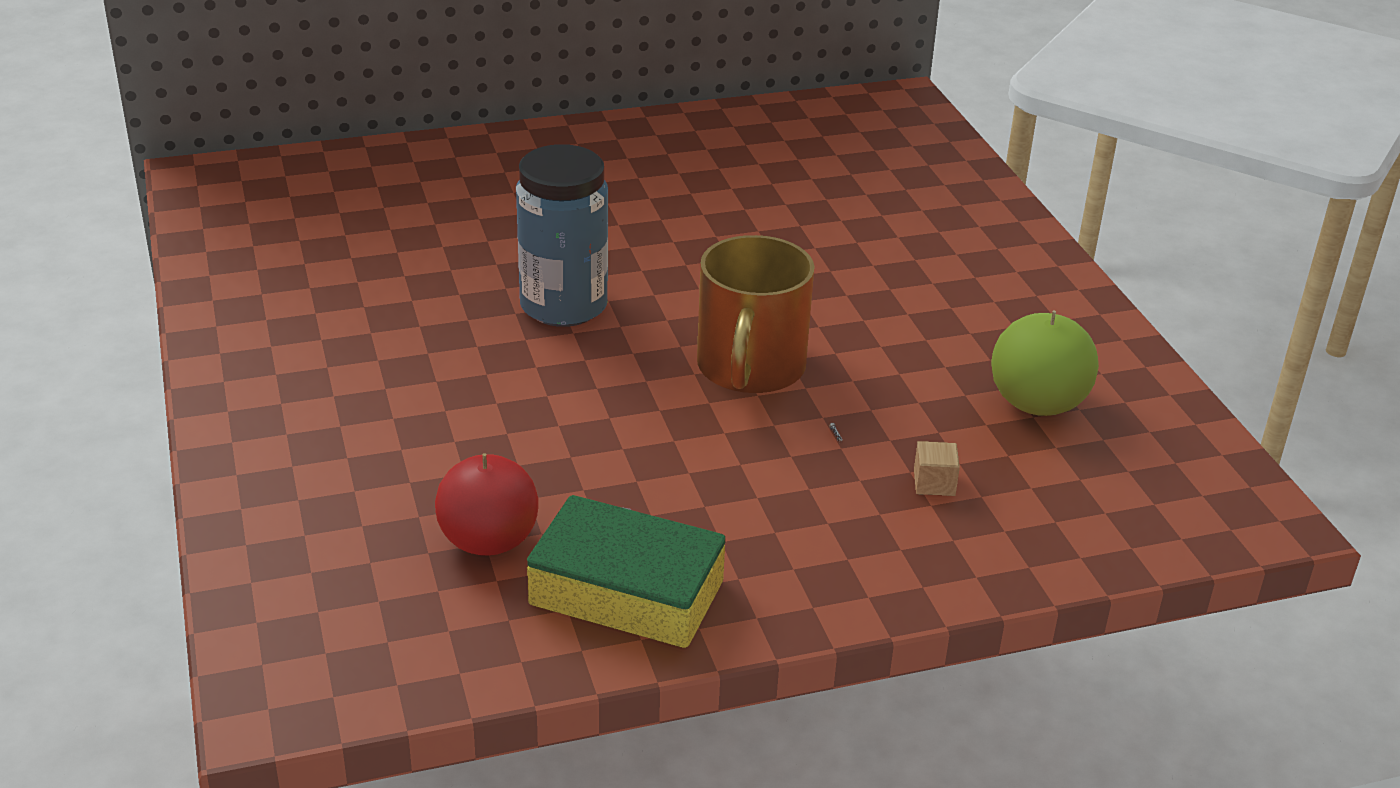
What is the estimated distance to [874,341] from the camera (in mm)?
1280

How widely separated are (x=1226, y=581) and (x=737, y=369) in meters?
0.34

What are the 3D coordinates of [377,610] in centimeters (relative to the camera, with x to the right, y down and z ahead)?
(-19.2, 12.9, 103.1)

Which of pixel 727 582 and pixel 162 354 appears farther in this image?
pixel 162 354

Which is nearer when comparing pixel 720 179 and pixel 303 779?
pixel 303 779

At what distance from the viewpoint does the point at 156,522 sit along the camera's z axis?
2070 mm

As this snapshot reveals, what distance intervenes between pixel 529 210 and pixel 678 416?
0.18 metres

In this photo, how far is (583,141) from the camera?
4.980 ft

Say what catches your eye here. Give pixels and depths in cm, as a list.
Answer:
- mug (751, 323): 117.2 cm
- cube (936, 468): 112.2 cm

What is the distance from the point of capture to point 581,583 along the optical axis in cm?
101.2

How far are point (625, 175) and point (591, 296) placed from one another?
0.762ft

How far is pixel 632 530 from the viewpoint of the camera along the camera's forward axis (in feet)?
3.42

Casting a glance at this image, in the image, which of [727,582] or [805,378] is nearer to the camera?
[727,582]

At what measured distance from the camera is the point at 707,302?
1.20 metres

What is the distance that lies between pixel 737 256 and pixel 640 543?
0.948 feet

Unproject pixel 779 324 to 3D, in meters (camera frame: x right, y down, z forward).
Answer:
(0.055, -0.048, 1.192)

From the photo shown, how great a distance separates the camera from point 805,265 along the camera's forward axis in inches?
48.07

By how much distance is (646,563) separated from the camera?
3.338 ft
